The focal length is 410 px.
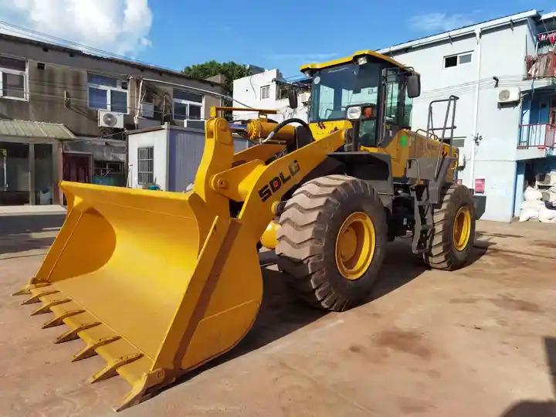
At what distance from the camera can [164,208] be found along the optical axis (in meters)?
3.35

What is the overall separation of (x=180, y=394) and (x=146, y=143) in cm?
1262

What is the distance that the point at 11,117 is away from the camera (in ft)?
48.6

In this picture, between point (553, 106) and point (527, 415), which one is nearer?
point (527, 415)

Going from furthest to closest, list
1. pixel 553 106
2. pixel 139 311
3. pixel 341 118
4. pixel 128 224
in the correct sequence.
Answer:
pixel 553 106
pixel 341 118
pixel 128 224
pixel 139 311

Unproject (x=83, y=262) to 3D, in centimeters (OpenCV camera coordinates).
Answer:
(-205, 57, 436)

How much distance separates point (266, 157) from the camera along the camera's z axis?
4.61 m

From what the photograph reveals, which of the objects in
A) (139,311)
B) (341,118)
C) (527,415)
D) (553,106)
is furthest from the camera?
(553,106)

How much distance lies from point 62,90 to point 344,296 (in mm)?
15687

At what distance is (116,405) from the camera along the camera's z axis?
2418 mm

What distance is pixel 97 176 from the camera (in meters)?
16.3

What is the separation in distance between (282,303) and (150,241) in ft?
4.93

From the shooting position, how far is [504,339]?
143 inches

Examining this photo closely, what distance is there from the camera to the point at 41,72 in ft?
50.1

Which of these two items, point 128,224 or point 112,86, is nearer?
point 128,224

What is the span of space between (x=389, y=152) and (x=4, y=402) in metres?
4.64

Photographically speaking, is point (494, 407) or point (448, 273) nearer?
point (494, 407)

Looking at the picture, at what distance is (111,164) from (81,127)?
1.81 metres

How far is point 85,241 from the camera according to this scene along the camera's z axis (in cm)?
439

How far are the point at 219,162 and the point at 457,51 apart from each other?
51.0ft

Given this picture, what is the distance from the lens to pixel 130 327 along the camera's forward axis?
10.2 ft

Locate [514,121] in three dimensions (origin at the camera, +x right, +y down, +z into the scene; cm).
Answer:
(842, -309, 1467)

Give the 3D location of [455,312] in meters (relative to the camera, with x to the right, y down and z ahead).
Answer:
(1.86, 1.09, 4.33)
